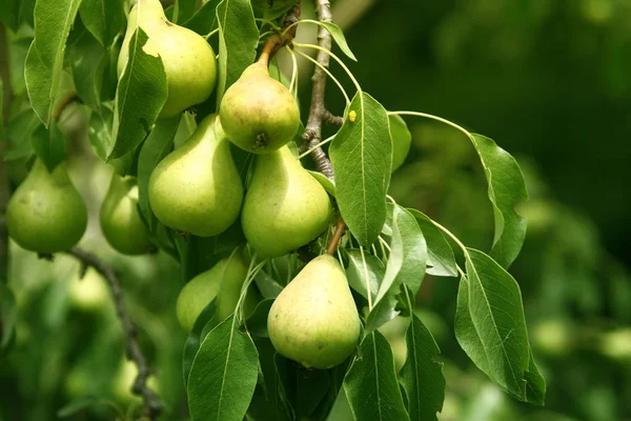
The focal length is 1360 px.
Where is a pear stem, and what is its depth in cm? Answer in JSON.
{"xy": [337, 237], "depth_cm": 92.1}
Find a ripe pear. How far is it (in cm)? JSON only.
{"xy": [198, 184], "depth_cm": 89.8}
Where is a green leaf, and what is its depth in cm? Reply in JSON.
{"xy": [363, 166], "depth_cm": 90.8}
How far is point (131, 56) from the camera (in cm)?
88.1
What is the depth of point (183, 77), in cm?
88.7
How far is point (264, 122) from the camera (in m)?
0.866
